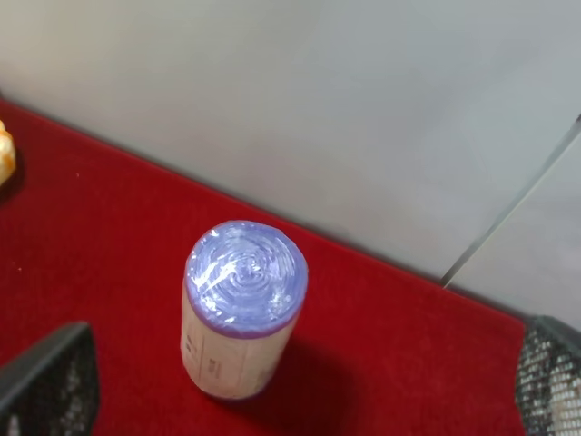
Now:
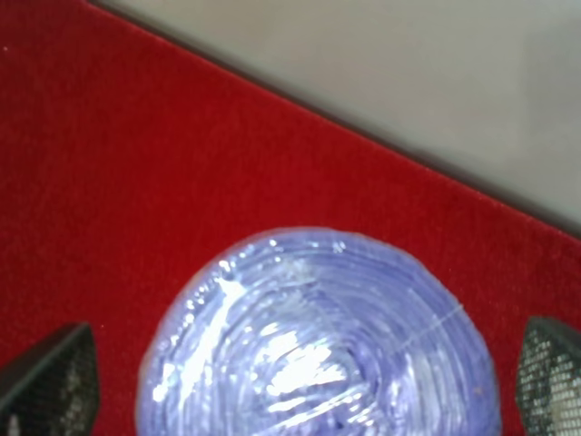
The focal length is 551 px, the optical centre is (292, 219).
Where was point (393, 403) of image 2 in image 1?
[270, 269]
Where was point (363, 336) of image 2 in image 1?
[260, 250]
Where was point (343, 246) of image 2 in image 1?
[253, 225]
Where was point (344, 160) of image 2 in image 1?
hidden
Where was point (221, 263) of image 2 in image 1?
[211, 231]
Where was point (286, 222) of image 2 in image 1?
hidden
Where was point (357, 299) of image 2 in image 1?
[258, 240]
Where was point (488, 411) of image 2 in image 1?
[303, 274]
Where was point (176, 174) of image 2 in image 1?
[172, 233]
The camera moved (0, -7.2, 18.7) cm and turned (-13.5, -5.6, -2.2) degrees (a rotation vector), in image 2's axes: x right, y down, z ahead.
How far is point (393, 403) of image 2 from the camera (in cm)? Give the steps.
In image 1: (270, 269)
Lens distortion: small
With the camera's turn undone = (270, 269) rotated by (13.5, 5.6, 2.2) degrees = (325, 139)
Disparity in y = 139 - 403 = -264 px
Pixels from centre = 139 - 219 = -80 px
Depth = (focal length * move down - pixels from centre * move ahead) / disparity = (551 * (-7.2) - (-80) * 18.7) / (-264) = (-3967.2 - (-1496)) / (-264) = -2471.2 / (-264) = 9.4 cm
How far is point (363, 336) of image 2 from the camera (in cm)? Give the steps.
In image 1: (260, 250)
Lens distortion: small
With the camera's turn undone = (260, 250) rotated by (13.5, 5.6, 2.2) degrees = (315, 119)
Disparity in y = 119 - 336 = -217 px
Pixels from centre = 119 - 219 = -100 px
Depth = (focal length * move down - pixels from centre * move ahead) / disparity = (551 * (-7.2) - (-100) * 18.7) / (-217) = (-3967.2 - (-1870)) / (-217) = -2097.2 / (-217) = 9.7 cm
